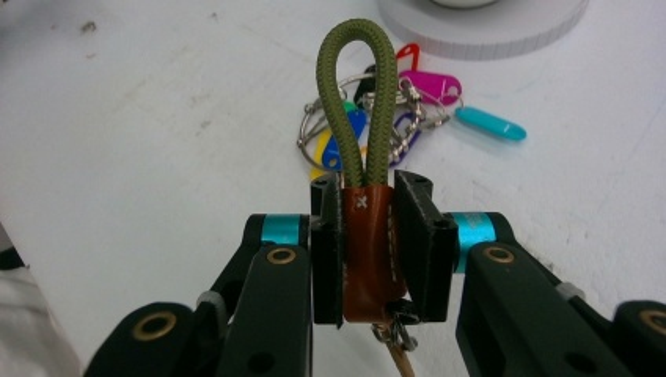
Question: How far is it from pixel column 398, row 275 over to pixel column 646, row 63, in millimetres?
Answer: That's roughly 262mm.

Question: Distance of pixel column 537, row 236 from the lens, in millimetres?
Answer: Maybe 192mm.

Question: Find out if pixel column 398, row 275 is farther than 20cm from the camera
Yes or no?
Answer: no

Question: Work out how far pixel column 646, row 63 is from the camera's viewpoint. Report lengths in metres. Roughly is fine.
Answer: The depth is 0.23m.

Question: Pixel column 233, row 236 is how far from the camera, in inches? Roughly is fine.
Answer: Somewhere near 9in.

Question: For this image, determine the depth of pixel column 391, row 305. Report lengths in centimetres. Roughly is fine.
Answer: I'd estimate 9cm.

